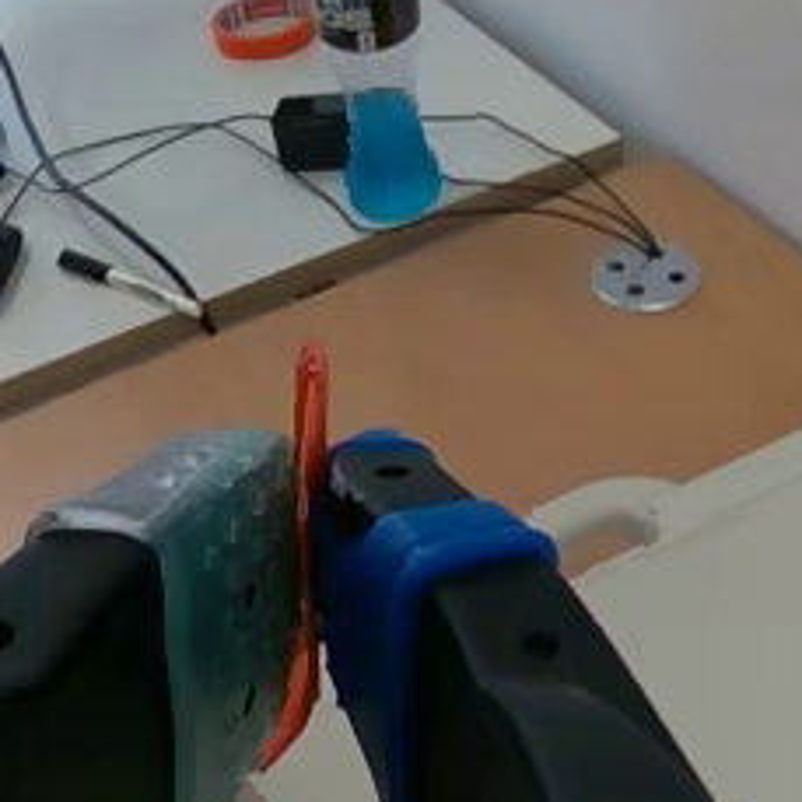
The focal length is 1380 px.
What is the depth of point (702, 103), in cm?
97.4
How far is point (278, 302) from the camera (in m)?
0.97
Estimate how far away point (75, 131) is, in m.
1.13
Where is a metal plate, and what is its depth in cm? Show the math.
Location: (635, 281)
Edges: (593, 287), (697, 273)
Size in pixels = √((697 - 593)² + (287 - 273)²) = 105 px
Physical size ≈ 7.2 cm
Depth = focal length · physical size / size in pixels = 1380 · 7.2 / 105 = 94.6 cm
